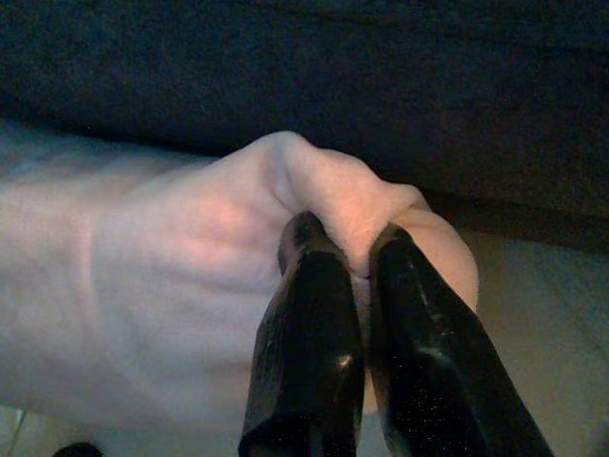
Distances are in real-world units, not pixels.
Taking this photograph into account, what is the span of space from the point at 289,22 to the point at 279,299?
0.248 feet

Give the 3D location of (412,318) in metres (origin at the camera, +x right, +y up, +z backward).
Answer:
(0.018, -0.016, -0.063)

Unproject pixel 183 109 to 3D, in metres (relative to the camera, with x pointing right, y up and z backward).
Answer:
(-0.041, 0.039, -0.130)

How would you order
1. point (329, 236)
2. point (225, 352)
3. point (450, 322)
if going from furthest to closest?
point (225, 352) > point (329, 236) > point (450, 322)

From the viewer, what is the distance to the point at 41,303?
0.13 metres

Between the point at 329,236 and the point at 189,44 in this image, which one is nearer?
the point at 329,236

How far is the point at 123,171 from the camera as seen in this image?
143 mm

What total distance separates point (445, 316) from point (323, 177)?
0.05 meters

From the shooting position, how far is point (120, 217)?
0.410ft

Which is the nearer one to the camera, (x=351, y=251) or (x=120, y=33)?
(x=351, y=251)

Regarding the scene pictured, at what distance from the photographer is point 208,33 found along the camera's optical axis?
0.11 meters

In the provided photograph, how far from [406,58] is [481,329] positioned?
75 millimetres

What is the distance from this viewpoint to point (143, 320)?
0.12m

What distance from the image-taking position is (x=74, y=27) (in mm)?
115

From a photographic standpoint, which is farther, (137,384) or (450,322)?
(137,384)

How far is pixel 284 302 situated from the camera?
0.07 metres

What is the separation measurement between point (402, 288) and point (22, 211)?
0.445 feet

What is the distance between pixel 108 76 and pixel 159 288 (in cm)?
7.3

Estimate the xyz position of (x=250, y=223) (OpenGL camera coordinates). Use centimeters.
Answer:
(-1.5, 0.0, -10.9)

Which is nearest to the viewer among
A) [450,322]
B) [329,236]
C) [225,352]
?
[450,322]

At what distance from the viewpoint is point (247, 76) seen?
0.12m

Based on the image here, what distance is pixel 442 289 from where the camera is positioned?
0.221 feet
